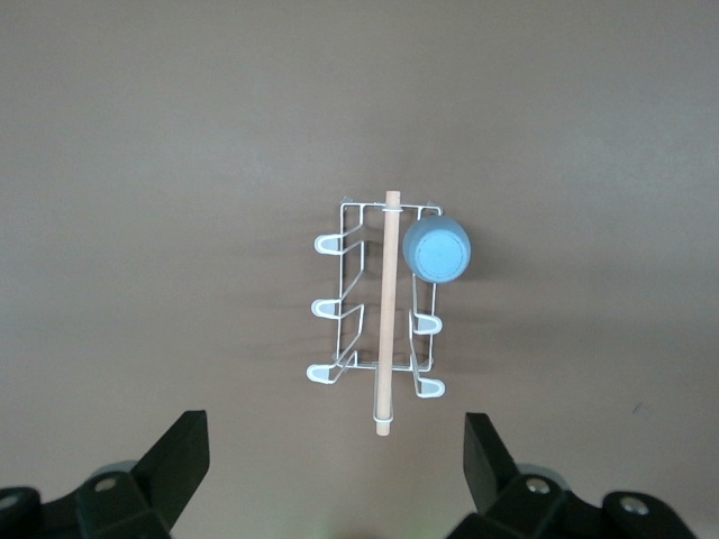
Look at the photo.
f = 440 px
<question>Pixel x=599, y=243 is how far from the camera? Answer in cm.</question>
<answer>around 57.4 cm</answer>
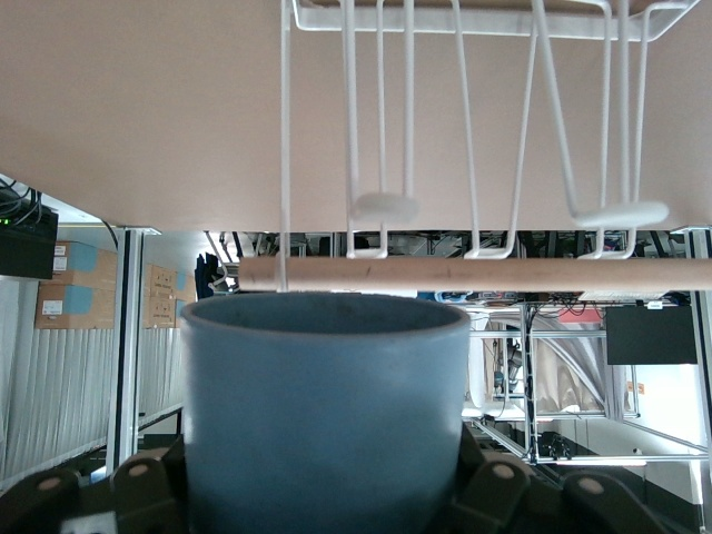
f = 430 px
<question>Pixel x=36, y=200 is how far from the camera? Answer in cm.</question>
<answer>around 64.6 cm</answer>
